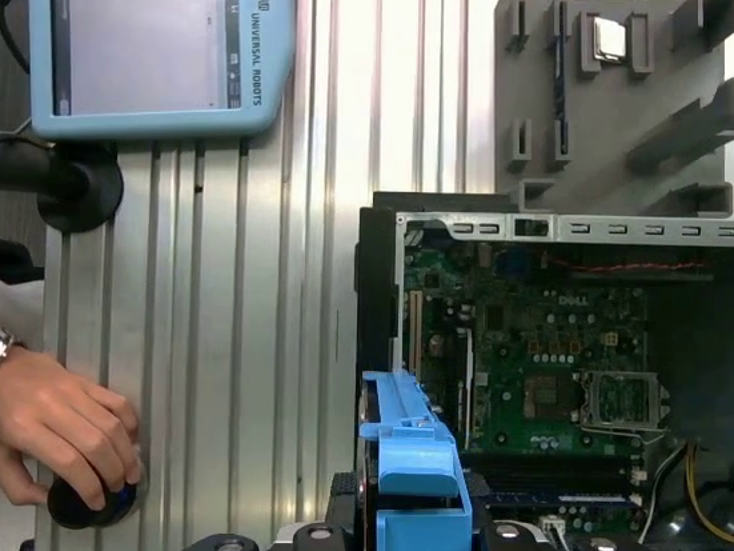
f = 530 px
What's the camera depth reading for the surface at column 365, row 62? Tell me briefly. 495 mm, roughly.
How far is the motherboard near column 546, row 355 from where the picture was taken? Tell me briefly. 450 mm.
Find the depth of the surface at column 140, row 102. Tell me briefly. Somewhere near 460 mm.
